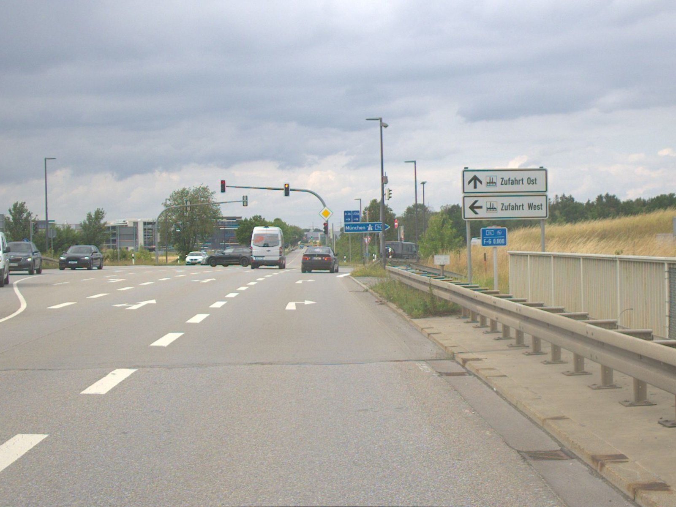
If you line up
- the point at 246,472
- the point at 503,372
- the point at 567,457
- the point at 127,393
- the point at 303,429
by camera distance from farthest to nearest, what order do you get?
the point at 503,372
the point at 127,393
the point at 303,429
the point at 567,457
the point at 246,472

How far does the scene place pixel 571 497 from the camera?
28.2ft

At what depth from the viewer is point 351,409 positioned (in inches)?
516

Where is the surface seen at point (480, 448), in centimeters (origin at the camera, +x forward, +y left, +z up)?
(1052, -103, -141)

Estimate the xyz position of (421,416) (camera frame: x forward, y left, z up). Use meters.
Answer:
(12.41, -0.71, -1.39)

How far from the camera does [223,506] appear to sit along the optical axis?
8219mm

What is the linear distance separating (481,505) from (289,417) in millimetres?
4375

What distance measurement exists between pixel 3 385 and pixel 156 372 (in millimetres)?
2218

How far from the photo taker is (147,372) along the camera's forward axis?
1677 cm

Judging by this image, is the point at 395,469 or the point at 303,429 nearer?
the point at 395,469

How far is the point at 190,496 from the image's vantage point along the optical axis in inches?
336

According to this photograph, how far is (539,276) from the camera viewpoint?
23770mm

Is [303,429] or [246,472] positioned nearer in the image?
[246,472]

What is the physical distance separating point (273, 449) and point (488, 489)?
7.35ft

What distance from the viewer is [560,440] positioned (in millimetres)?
10773

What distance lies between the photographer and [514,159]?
29.4 metres

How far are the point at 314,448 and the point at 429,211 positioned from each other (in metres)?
18.7

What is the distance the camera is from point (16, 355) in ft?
62.7

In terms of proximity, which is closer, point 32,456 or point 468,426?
point 32,456

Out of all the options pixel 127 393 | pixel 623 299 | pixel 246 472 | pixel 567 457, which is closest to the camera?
pixel 246 472

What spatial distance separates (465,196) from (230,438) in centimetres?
1838

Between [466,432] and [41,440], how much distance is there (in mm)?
3281

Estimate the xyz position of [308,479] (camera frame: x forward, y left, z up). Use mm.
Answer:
(9242, 186, -1431)
